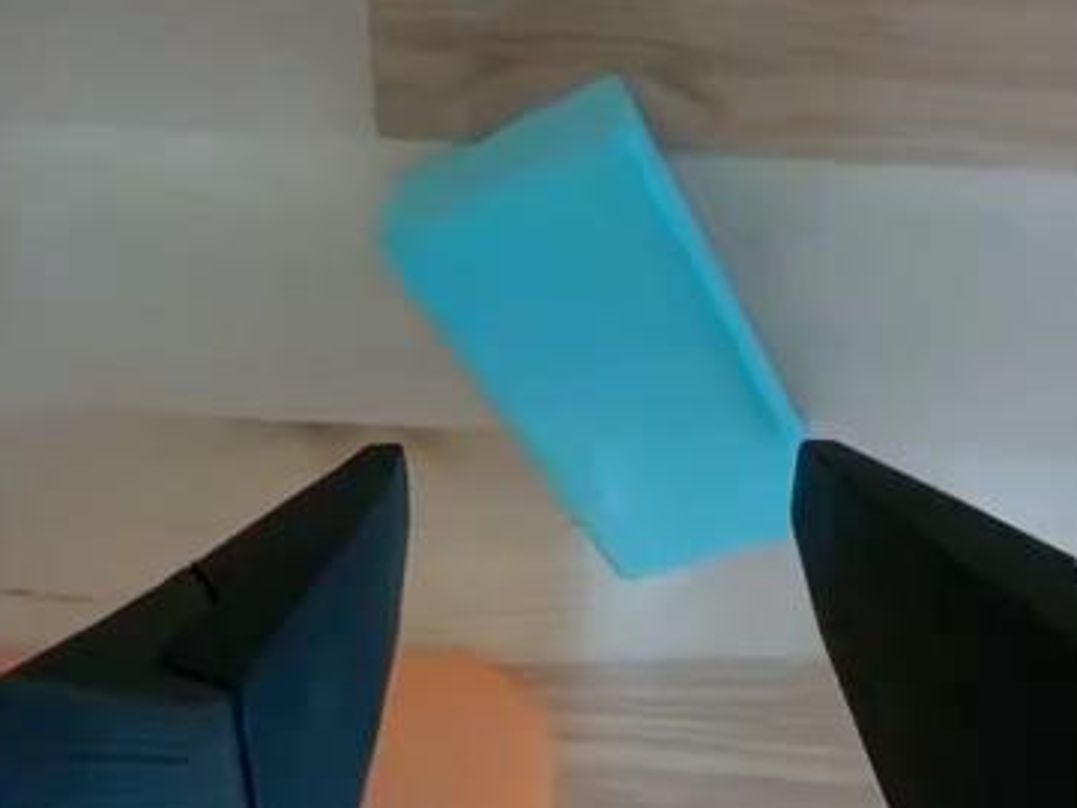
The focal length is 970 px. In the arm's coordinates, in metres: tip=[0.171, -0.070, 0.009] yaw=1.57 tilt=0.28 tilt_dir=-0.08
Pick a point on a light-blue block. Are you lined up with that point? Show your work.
Light-blue block: at (590, 405)
Spot straight below the gripper: (593, 417)
Gap right in the picture ≈ 0.000 m
Gap up in the picture ≈ 0.002 m
Picture right, in the arm's axes = (cos(yaw), sin(yaw)) = (cos(1.57), sin(1.57)) = (0.001, 1.000)
Picture up, in the arm's axes = (-sin(yaw), cos(yaw)) = (-1.000, 0.001)
Move = gap right × picture right + gap up × picture up = 0.000 × (0.001, 1.000) + 0.002 × (-1.000, 0.001) = (-0.002, 0.000) m
New position = tip + move = (0.171, -0.070) + (-0.002, 0.000) = (0.169, -0.070) m
Distance to move = √((-0.002)² + 0.000²) = 0.002 m
Lined up (within 0.02 m)? 0.002 < 0.02, so yes
